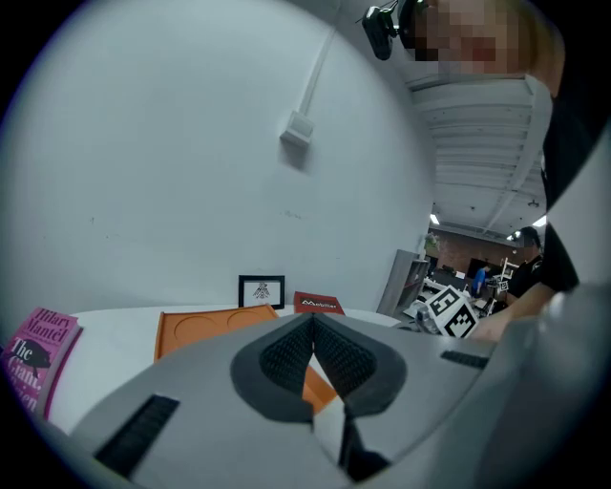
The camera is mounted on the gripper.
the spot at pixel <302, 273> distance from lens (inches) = 21.3
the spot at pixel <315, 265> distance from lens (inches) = 22.4
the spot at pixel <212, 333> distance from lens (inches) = 8.5
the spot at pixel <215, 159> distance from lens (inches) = 11.8
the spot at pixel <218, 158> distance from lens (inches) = 12.0
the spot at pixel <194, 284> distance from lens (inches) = 13.3
